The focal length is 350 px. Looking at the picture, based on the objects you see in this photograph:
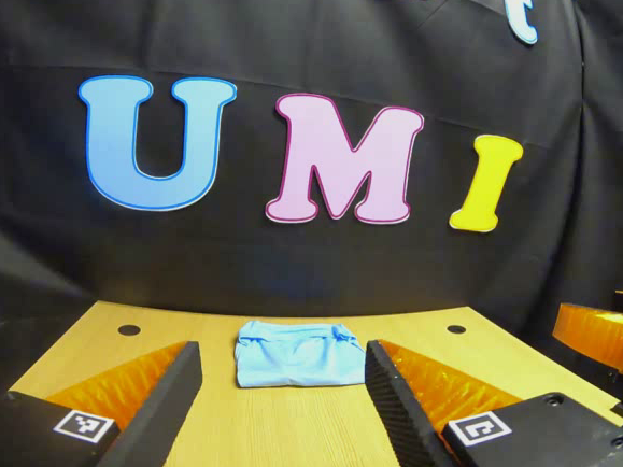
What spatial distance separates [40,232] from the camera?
617 millimetres

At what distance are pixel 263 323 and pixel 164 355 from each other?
0.711 m

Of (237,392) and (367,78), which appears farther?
(367,78)

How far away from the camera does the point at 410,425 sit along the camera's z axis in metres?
0.091

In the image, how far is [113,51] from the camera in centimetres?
51.6

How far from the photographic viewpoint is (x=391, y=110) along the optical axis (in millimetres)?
703

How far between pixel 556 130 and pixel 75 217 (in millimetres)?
1282

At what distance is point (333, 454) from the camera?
417 millimetres

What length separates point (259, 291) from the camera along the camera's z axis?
81.5 centimetres

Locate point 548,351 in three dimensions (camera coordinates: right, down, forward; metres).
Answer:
(0.741, 0.449, 0.842)

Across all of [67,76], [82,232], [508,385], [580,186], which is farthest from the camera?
[580,186]

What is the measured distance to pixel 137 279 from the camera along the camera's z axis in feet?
2.437

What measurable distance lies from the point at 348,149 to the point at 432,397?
66.3 centimetres

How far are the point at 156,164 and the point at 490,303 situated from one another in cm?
102.3

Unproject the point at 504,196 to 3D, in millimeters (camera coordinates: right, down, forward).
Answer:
(527, -99, 842)

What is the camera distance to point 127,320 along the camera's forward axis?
28.79 inches

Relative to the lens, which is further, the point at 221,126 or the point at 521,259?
the point at 521,259

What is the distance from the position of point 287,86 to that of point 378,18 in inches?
11.47

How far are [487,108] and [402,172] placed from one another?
0.308 metres

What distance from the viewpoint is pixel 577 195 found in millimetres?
822

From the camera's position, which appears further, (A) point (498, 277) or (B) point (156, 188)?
(A) point (498, 277)

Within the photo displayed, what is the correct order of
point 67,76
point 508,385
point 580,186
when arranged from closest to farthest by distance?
point 67,76 → point 508,385 → point 580,186

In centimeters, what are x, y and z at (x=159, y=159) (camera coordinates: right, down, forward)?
(-29.8, -15.8, 62.2)
